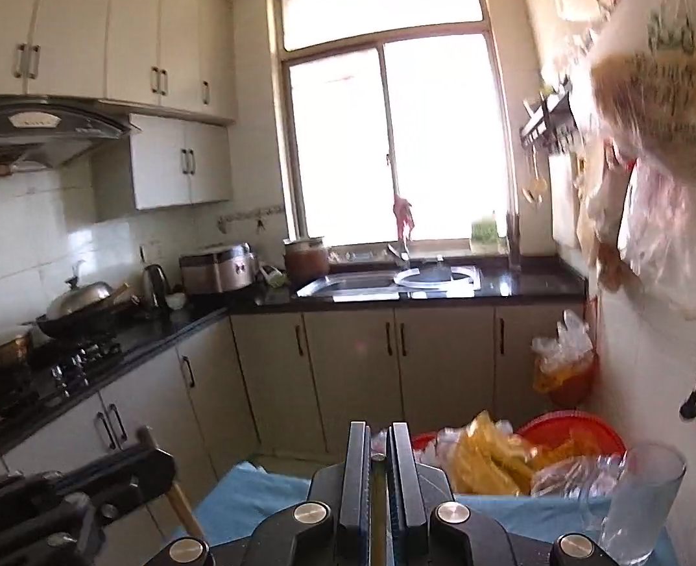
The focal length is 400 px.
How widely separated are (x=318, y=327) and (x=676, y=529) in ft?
4.476

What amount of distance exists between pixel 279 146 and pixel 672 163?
193.5cm

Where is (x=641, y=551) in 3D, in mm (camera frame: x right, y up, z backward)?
(352, -311, -295)

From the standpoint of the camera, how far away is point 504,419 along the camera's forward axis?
140.0 centimetres

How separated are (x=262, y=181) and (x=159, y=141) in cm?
65.5

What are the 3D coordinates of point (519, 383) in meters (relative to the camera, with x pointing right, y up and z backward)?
(0.640, -0.364, -1.352)

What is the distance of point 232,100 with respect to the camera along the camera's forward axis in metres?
1.994

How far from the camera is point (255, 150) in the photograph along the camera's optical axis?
2.075 m

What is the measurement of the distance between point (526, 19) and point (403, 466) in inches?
83.90

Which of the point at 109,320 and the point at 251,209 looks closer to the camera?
the point at 109,320

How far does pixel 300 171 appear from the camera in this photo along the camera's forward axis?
2.148 m

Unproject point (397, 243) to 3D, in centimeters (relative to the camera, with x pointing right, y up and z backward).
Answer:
(25.1, 20.7, -203.3)

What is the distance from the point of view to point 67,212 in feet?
4.606

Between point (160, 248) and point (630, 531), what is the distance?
2.200 metres

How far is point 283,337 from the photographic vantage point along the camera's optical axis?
162.0 centimetres

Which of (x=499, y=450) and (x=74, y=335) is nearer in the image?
(x=499, y=450)

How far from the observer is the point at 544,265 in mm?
1628

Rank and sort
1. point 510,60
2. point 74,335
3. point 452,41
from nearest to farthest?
point 74,335
point 510,60
point 452,41

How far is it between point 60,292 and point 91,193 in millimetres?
475

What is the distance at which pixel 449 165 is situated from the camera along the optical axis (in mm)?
1889

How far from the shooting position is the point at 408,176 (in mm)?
1972

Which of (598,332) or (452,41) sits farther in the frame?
(452,41)

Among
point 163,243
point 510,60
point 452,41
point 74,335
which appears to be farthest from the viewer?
point 163,243
